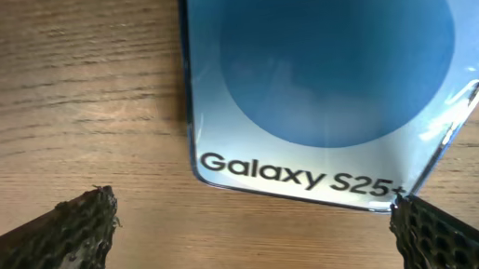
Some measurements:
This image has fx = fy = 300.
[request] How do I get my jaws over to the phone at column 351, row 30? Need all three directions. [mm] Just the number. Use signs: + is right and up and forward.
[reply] 22, 57, -2
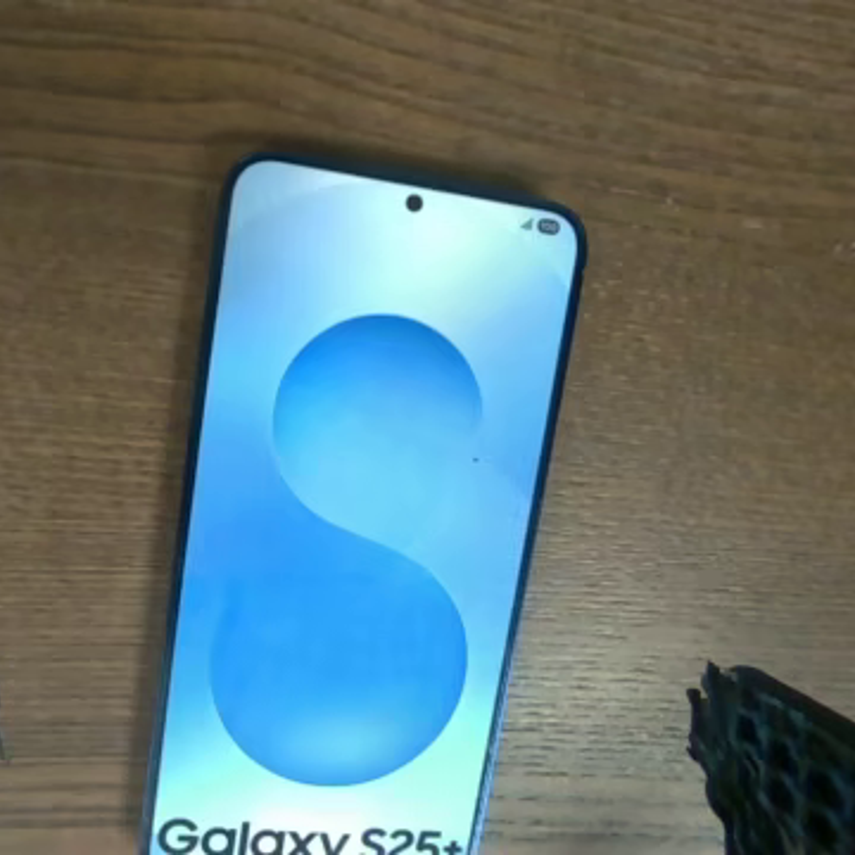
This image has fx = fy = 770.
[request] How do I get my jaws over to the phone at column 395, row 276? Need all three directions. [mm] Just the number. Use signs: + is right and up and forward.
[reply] 8, 31, 85
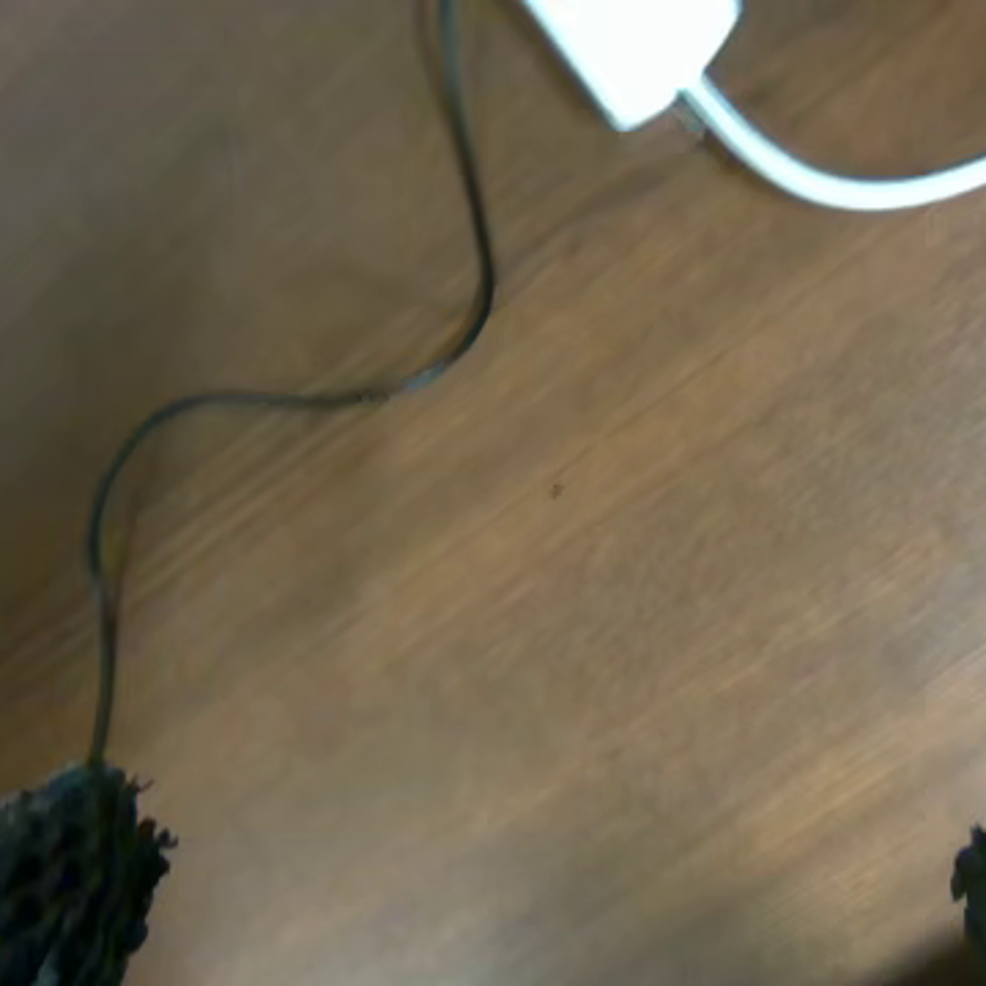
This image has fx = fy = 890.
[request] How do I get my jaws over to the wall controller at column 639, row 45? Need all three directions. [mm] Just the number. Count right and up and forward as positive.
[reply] 26, 86, 312
